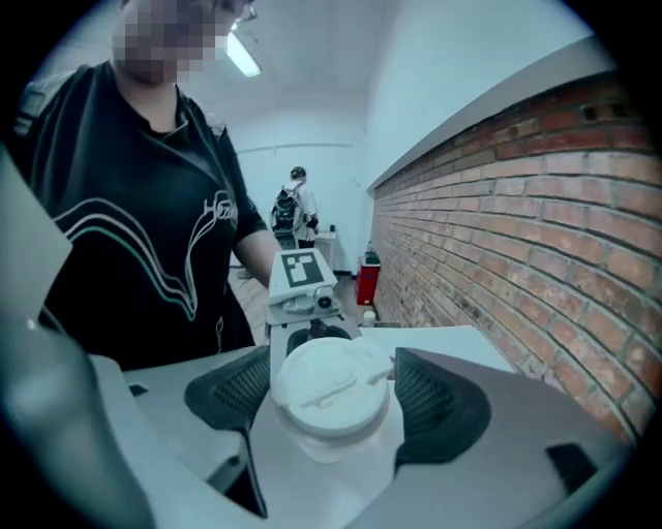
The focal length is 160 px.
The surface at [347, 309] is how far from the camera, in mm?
approximately 1712 mm

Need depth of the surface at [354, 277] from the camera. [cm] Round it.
approximately 247 cm

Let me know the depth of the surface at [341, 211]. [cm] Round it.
approximately 225 cm

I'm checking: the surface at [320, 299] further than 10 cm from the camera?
yep

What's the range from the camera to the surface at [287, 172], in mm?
approximately 2093 mm

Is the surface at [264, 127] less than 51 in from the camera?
nope

